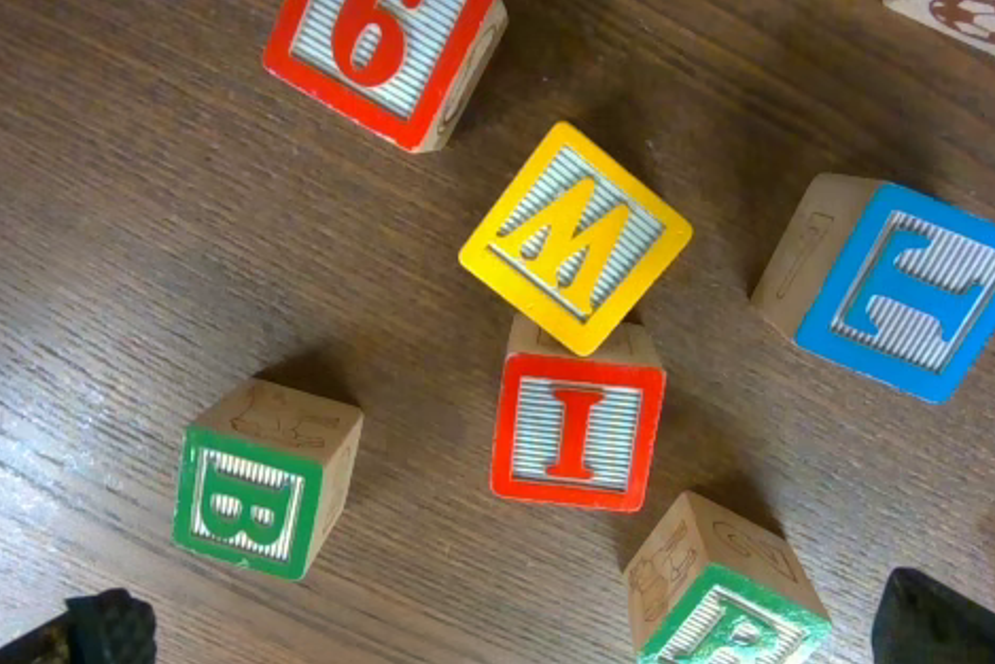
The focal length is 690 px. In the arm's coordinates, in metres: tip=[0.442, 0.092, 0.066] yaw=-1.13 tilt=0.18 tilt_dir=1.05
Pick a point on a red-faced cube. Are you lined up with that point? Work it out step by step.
Red-faced cube: at (580, 412)
Spot straight below the gripper: (510, 487)
Error right in the picture ≈ 0.012 m
Error up in the picture ≈ 0.016 m
Picture right, in the arm's axes = (cos(yaw), sin(yaw)) = (cos(-1.13), sin(-1.13)) = (0.427, -0.904)
Picture up, in the arm's axes = (-sin(yaw), cos(yaw)) = (0.904, 0.427)
Move = error right × picture right + error up × picture up = 0.012 × (0.427, -0.904) + 0.016 × (0.904, 0.427) = (0.020, -0.004) m
Goal = tip + move = (0.442, 0.092) + (0.020, -0.004) = (0.462, 0.088) m
Distance to move = √(0.020² + (-0.004)²) = 0.02040 m
Lined up (within 0.02 m)? 0.02040 ≥ 0.02, so no
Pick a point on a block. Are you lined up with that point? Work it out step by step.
Block: at (896, 281)
Spot straight below the gripper: (510, 487)
Error right in the picture ≈ 0.064 m
Error up in the picture ≈ 0.043 m
Picture right, in the arm's axes = (cos(yaw), sin(yaw)) = (cos(-1.13), sin(-1.13)) = (0.427, -0.904)
Picture up, in the arm's axes = (-sin(yaw), cos(yaw)) = (0.904, 0.427)
Move = error right × picture right + error up × picture up = 0.064 × (0.427, -0.904) + 0.043 × (0.904, 0.427) = (0.066, -0.039) m
Goal = tip + move = (0.442, 0.092) + (0.066, -0.039) = (0.508, 0.053) m
Distance to move = √(0.066² + (-0.039)²) = 0.077 m
Lined up (within 0.02 m)? 0.077 ≥ 0.02, so no
